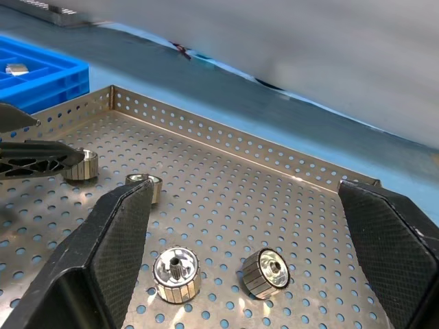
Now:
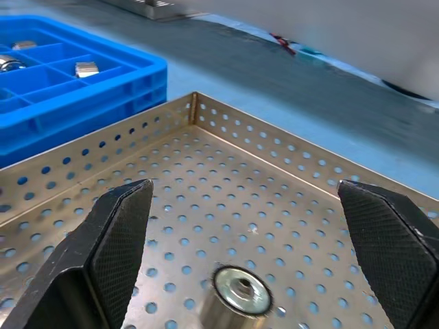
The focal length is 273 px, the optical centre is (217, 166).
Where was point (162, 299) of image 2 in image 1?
hidden
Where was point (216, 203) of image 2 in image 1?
[135, 154]
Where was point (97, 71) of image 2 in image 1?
[27, 71]
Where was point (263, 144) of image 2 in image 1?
[165, 119]
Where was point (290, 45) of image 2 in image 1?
[187, 51]
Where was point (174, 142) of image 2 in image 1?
[100, 122]
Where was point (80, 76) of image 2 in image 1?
[14, 74]
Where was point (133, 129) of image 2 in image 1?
[69, 110]
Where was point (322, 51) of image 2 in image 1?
[212, 57]
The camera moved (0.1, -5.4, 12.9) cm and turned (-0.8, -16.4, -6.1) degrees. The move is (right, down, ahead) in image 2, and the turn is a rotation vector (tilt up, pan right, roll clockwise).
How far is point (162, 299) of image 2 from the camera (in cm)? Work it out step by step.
Same point in image 1: hidden, so can't triangulate
Estimated depth ≈ 15.3 cm
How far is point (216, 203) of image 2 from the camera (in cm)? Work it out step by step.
Same point in image 1: (135, 154)
Lens distortion: small
Corrected for the turn = (135, 154) rotated by (0.8, 16.4, 6.1) degrees = (217, 147)
Shift in y = 147 - 203 = -56 px
Pixels from centre = 147 - 166 = -19 px
Depth = (focal length · move down - pixels from centre · move ahead) / shift = (273 · (-5.4) - (-19) · 12.9) / (-56) = (-1474.2 - (-245.1)) / (-56) = -1229.1 / (-56) = 21.9 cm
